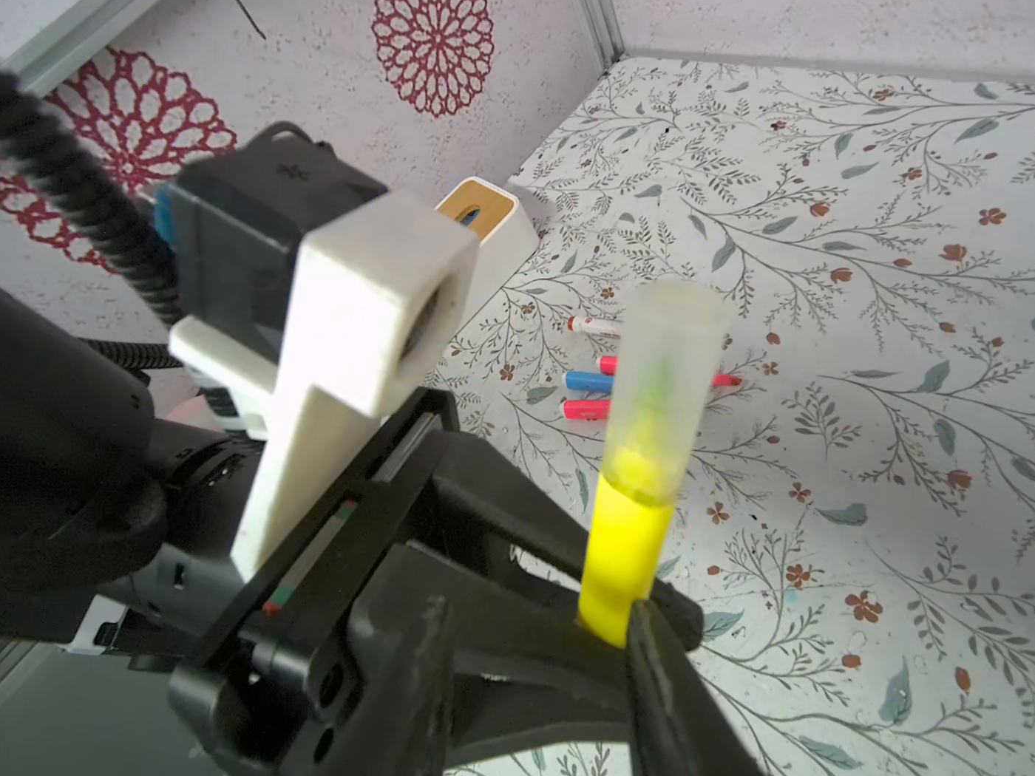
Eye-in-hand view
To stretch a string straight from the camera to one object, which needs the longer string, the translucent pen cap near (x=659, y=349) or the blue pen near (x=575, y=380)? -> The blue pen
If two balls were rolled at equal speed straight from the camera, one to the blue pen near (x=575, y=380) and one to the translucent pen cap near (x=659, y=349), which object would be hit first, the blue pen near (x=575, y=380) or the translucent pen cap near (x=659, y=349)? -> The translucent pen cap
